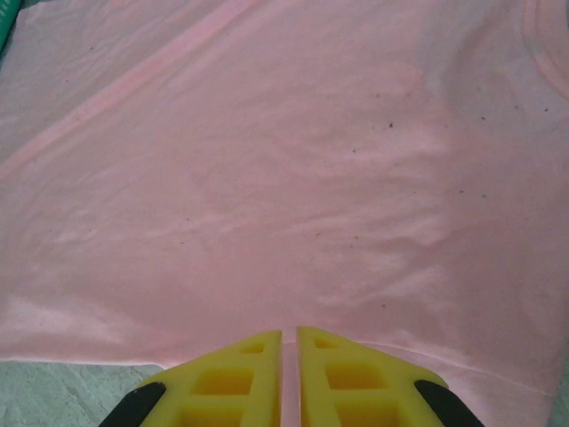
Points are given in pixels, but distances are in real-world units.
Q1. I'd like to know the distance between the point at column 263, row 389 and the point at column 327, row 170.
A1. 7.3 inches.

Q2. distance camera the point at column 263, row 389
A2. 2.5 inches.

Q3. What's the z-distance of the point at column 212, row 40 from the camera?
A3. 12.6 inches.

